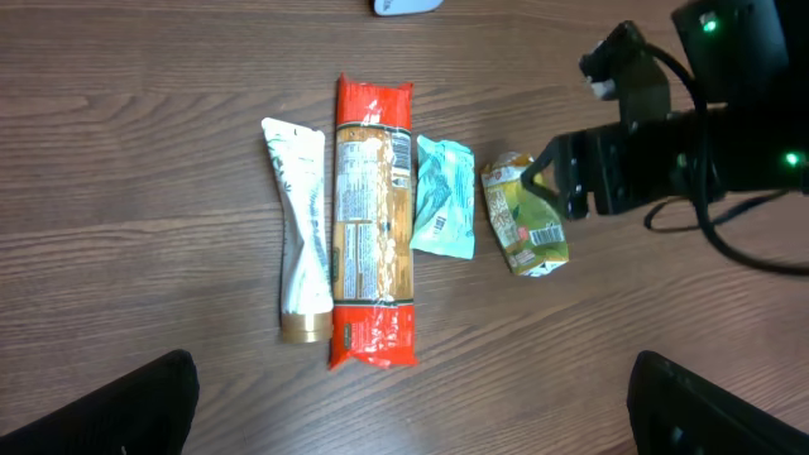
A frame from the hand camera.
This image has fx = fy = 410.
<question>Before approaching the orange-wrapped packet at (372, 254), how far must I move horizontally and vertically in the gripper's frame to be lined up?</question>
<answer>1.3 inches to the left, 5.1 inches down</answer>
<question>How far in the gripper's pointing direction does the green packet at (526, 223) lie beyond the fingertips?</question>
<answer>13.4 inches</answer>
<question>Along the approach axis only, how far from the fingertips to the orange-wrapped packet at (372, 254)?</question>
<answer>11.1 inches</answer>
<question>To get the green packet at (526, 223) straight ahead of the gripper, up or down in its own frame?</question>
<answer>Down</answer>
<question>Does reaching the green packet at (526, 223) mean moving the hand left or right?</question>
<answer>Right</answer>
